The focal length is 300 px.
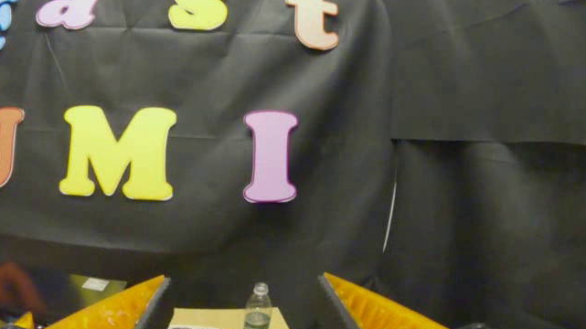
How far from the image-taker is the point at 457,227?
67.8cm

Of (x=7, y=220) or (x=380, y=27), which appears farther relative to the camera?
(x=380, y=27)

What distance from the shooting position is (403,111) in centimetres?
88.7

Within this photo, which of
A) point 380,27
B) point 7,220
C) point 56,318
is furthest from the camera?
point 380,27

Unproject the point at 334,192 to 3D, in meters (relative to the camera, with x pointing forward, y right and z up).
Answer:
(0.912, 0.131, -0.098)

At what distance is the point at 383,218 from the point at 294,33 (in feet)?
2.43

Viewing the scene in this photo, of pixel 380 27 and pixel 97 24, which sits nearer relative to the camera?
pixel 97 24

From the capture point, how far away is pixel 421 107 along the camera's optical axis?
2.667ft

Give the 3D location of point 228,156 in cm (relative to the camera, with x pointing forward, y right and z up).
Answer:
(79.3, -17.8, 2.4)

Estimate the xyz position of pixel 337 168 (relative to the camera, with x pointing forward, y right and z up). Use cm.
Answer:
(91.7, 14.2, -1.5)

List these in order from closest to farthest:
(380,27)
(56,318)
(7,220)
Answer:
(56,318)
(7,220)
(380,27)

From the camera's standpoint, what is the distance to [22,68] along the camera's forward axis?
565mm

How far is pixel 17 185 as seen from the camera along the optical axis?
0.57 metres

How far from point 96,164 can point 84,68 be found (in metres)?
0.34

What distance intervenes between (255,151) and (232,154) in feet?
0.21

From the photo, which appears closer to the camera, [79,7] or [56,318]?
[56,318]

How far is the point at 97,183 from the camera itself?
0.68m

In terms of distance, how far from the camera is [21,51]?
556 mm

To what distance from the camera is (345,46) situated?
898mm

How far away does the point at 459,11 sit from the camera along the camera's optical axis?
25.60 inches

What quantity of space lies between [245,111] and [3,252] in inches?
37.36

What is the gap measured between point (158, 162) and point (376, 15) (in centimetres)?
97.9

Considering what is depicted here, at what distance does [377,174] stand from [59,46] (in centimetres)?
112.0
